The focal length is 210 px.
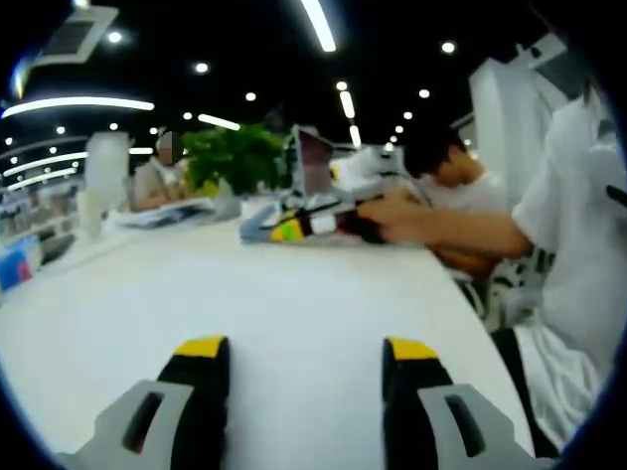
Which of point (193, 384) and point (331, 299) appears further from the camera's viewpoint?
point (331, 299)

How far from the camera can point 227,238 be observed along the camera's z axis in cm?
34.8

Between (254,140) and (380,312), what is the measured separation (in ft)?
1.667

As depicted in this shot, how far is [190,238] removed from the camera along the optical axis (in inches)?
13.49

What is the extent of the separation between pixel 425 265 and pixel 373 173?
148 mm

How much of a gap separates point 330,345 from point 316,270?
11.5 centimetres

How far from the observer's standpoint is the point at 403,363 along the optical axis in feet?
0.256

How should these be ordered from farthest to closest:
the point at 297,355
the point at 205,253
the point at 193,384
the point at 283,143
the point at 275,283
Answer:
the point at 283,143, the point at 205,253, the point at 275,283, the point at 297,355, the point at 193,384

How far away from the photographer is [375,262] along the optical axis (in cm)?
25.5

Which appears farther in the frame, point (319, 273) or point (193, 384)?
point (319, 273)

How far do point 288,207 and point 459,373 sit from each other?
1.976ft

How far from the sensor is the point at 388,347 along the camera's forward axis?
0.331 feet

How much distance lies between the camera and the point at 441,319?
0.137 m

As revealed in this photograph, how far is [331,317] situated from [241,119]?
19.578 feet

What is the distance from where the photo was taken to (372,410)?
0.235 ft

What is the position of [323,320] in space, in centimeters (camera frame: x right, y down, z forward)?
(0.7, 6.2, 14.6)

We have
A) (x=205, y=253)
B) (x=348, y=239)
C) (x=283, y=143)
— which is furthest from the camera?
(x=283, y=143)

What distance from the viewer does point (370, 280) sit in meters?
0.209

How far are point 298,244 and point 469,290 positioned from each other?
32.09 inches

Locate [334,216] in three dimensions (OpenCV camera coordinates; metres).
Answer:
(0.029, -0.026, 0.295)

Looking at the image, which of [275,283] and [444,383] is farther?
[275,283]

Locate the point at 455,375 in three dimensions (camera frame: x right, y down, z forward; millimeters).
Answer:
(83, 81, 82)

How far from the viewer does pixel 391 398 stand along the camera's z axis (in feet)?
0.211
